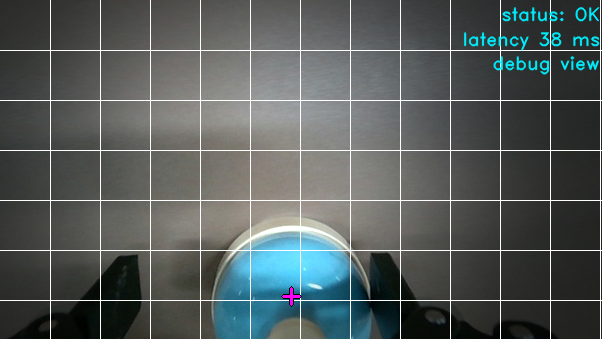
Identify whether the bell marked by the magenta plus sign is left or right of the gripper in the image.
Right.
